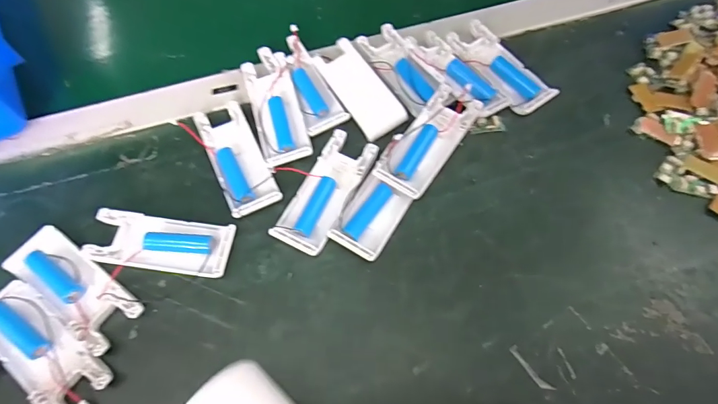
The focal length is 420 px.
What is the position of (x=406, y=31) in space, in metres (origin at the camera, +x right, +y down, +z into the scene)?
(0.045, -0.163, 0.396)

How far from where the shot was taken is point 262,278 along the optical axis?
11.93 inches

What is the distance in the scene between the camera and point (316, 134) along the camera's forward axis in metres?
0.351

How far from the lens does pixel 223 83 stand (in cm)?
37.8

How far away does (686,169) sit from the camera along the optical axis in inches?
13.50

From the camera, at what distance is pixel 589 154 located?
1.167 ft

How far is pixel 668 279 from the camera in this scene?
30.8cm

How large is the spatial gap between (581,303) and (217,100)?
1.095ft

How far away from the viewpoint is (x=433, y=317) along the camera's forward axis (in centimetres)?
29.3

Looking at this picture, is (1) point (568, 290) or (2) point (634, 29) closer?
(1) point (568, 290)

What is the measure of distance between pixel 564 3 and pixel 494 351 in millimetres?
365

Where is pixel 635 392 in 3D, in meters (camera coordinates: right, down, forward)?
(0.175, 0.121, 0.276)

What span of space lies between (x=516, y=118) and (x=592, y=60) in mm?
102

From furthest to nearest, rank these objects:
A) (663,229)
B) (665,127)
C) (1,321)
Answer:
(665,127), (663,229), (1,321)

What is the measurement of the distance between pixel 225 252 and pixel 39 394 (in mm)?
140

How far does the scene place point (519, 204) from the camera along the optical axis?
1.096 ft

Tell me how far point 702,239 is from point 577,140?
0.114 meters

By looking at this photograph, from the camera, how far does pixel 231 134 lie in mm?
349

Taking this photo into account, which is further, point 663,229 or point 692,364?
point 663,229

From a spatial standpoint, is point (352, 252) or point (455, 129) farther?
point (455, 129)

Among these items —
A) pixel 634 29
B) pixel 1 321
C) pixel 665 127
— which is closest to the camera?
pixel 1 321

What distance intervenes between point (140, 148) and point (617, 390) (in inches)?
15.48

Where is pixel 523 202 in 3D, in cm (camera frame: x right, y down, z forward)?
(12.9, 0.0, 33.5)
